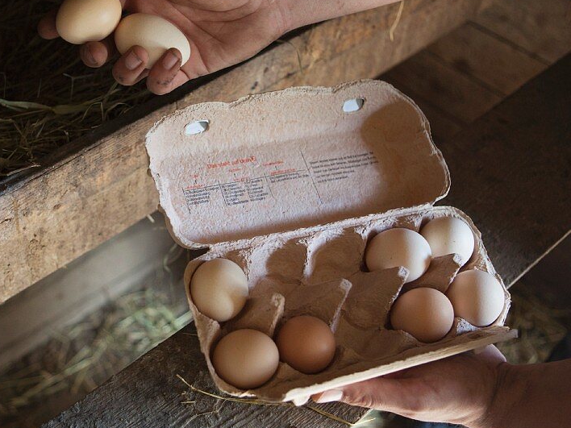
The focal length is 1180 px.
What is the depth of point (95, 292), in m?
1.261
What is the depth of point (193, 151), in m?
0.848
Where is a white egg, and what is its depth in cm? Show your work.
Pixel: (151, 36)
Edges: (116, 28), (190, 47)
Size in the image = √((190 − 116)² + (47 − 28)²) = 76 px
Actual size ≈ 5.7 cm
Distance = focal length × actual size ÷ size in the image = 1180 × 5.7 ÷ 76 = 88.5 cm
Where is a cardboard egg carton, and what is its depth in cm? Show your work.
Pixel: (314, 219)
Edges: (205, 105), (439, 358)
Size in the image = √((439 − 205)² + (358 − 105)²) = 345 px
Actual size ≈ 24.8 cm
Distance = focal length × actual size ÷ size in the image = 1180 × 24.8 ÷ 345 = 84.8 cm
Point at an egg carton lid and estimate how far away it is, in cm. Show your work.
Pixel: (292, 162)
Edges: (153, 176), (435, 147)
Size in the image = √((435 − 153)² + (176 − 147)²) = 283 px
Actual size ≈ 20.9 cm
Distance = focal length × actual size ÷ size in the image = 1180 × 20.9 ÷ 283 = 87.1 cm
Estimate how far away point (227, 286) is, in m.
0.789
